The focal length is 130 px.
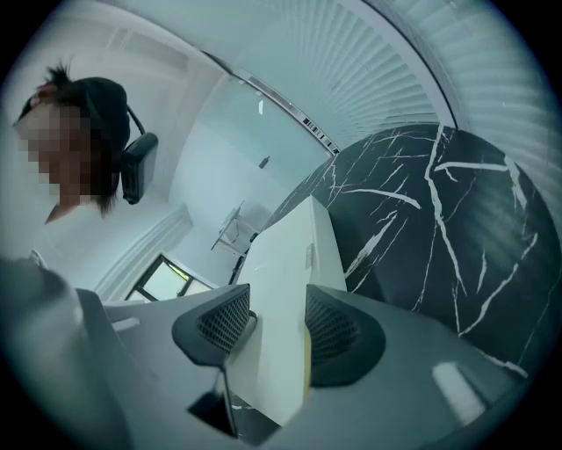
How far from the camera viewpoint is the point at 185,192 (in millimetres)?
2444

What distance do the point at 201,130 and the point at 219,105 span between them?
1.708 ft

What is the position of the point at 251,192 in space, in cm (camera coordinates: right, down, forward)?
(-47.4, -50.4, 227.1)

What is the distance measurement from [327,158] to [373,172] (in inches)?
73.15

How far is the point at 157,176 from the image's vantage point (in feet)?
7.65

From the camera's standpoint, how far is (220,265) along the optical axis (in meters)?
2.94

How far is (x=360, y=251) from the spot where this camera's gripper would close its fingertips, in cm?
12.7

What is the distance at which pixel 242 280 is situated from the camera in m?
0.28

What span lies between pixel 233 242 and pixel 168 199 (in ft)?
6.25

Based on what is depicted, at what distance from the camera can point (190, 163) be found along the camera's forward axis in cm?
208.3

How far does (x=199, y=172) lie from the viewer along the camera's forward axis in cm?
216.7

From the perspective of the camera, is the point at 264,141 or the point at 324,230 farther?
the point at 264,141

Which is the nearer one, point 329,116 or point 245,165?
point 329,116

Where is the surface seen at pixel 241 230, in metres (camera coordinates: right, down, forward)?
(-0.833, 0.198, 2.876)

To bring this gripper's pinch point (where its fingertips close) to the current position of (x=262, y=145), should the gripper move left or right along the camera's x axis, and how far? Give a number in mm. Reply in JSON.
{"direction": "left", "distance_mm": 237}

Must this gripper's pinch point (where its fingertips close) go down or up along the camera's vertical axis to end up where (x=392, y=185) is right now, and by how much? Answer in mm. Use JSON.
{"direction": "up", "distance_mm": 111}

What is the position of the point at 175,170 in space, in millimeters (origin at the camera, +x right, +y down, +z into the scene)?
(-2118, -1058, 2221)

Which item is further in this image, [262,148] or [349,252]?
[262,148]

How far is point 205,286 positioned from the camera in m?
2.66

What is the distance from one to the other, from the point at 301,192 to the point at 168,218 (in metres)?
2.90

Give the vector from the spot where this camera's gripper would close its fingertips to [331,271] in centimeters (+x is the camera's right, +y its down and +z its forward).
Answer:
(6.9, 0.5, 3.8)

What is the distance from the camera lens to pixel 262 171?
2035mm

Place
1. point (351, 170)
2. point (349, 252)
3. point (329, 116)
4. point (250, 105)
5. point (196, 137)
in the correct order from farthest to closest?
point (196, 137), point (250, 105), point (329, 116), point (351, 170), point (349, 252)

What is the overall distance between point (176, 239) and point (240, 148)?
2363 mm

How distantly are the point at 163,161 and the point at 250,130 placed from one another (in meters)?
2.06

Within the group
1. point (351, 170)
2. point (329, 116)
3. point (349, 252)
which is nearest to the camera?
point (349, 252)

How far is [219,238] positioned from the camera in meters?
2.33
